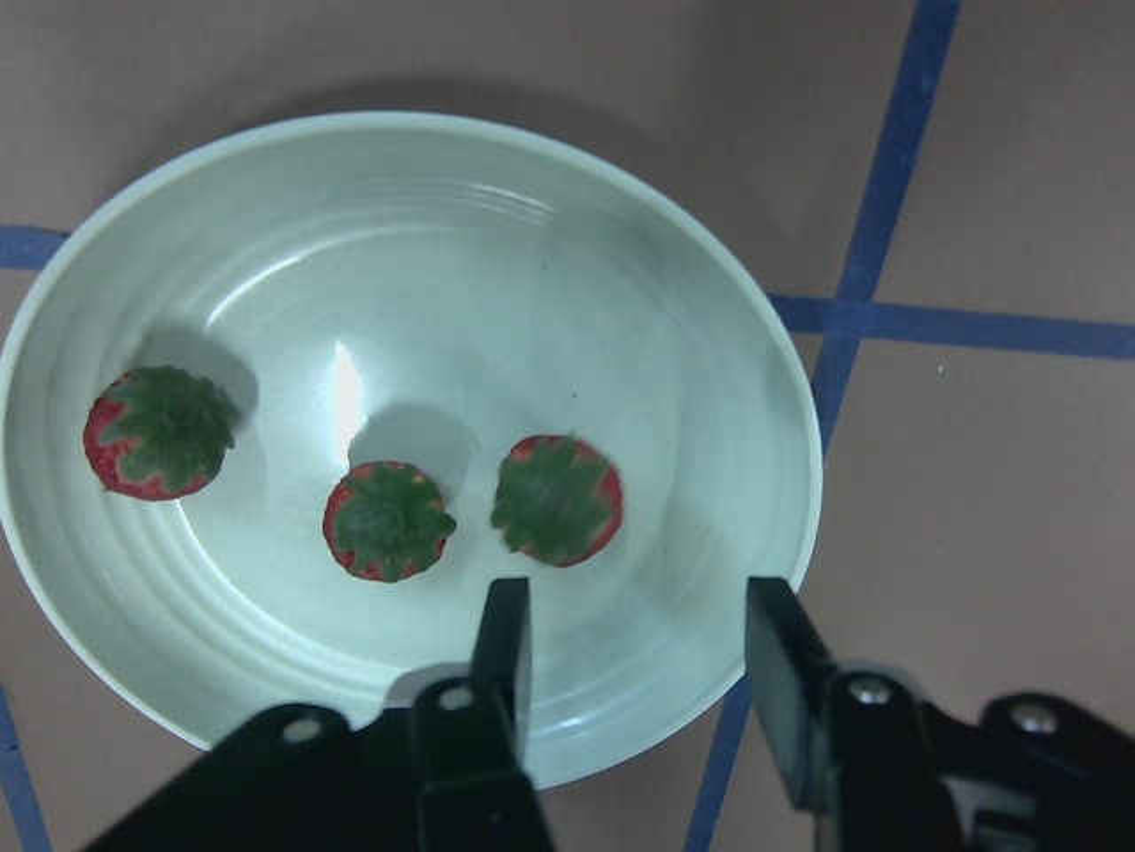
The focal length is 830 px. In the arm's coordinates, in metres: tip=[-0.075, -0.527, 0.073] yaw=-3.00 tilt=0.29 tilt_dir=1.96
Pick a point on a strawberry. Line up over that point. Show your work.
Strawberry: pixel (160, 426)
Spot straight below the gripper: (612, 455)
Error right in the image ≈ -0.102 m
Error up in the image ≈ 0.025 m
Image right, in the arm's axes = (cos(yaw), sin(yaw)) = (cos(-3.00), sin(-3.00)) = (-0.990, -0.141)
Image up, in the arm's axes = (-sin(yaw), cos(yaw)) = (0.141, -0.990)
Move = error right × image right + error up × image up = -0.102 × (-0.990, -0.141) + 0.025 × (0.141, -0.990) = (0.105, -0.010) m
Goal = tip + move = (-0.075, -0.527) + (0.105, -0.010) = (0.030, -0.537) m
Distance to move = √(0.105² + (-0.010)²) = 0.105 m
Lined up before moving (within 0.02 m)? 0.105 ≥ 0.02, so no
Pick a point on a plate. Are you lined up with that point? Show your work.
Plate: pixel (428, 291)
Spot straight below the gripper: (612, 455)
Error right in the image ≈ -0.043 m
Error up in the image ≈ 0.048 m
Image right, in the arm's axes = (cos(yaw), sin(yaw)) = (cos(-3.00), sin(-3.00)) = (-0.990, -0.141)
Image up, in the arm's axes = (-sin(yaw), cos(yaw)) = (0.141, -0.990)
Move = error right × image right + error up × image up = -0.043 × (-0.990, -0.141) + 0.048 × (0.141, -0.990) = (0.049, -0.041) m
Goal = tip + move = (-0.075, -0.527) + (0.049, -0.041) = (-0.026, -0.568) m
Distance to move = √(0.049² + (-0.041)²) = 0.064 m
Lined up (within 0.02 m)? 0.064 ≥ 0.02, so no
